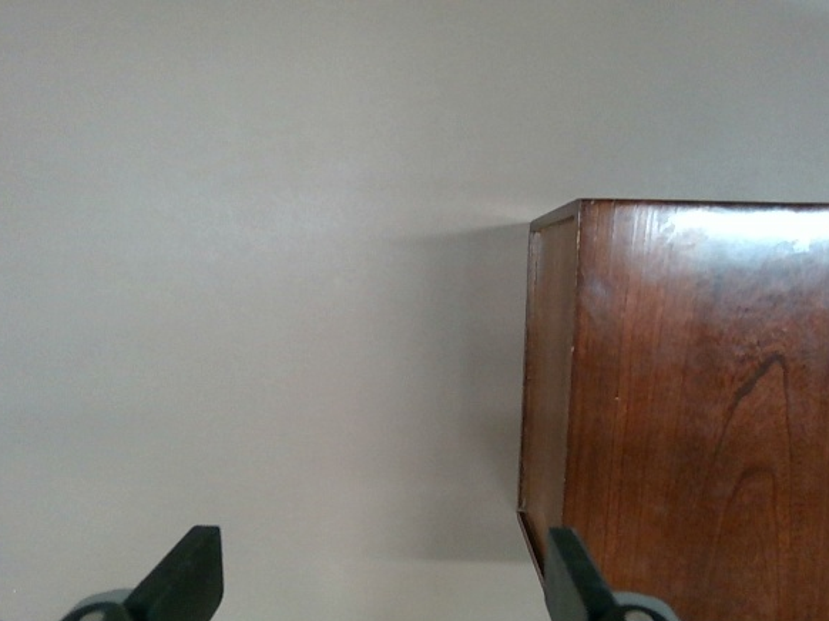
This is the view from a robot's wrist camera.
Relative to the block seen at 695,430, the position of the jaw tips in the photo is lower.
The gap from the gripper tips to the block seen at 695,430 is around 0.35 meters.
